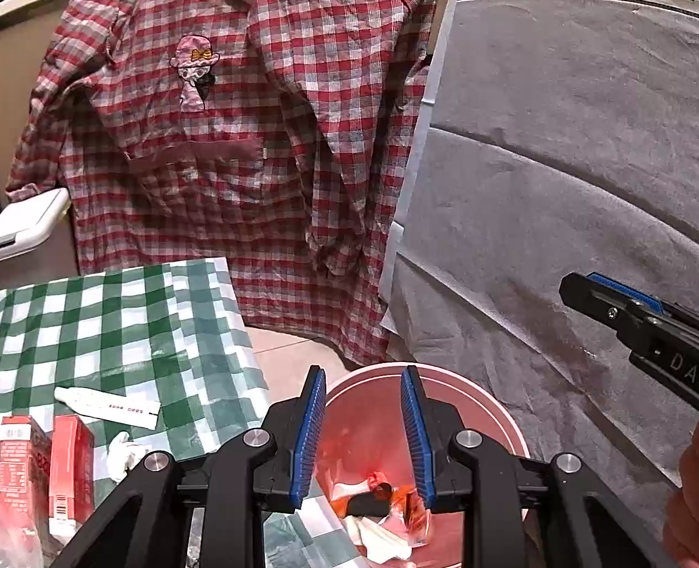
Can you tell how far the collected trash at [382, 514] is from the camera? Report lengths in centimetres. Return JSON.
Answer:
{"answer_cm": 39.5}
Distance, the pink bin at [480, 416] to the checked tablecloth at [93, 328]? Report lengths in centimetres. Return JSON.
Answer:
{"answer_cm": 47.0}
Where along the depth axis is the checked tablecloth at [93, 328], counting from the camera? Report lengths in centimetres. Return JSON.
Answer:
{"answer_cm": 29.9}
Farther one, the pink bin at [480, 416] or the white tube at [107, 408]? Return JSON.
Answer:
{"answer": "pink bin"}
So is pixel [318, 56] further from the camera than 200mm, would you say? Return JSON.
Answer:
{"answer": true}
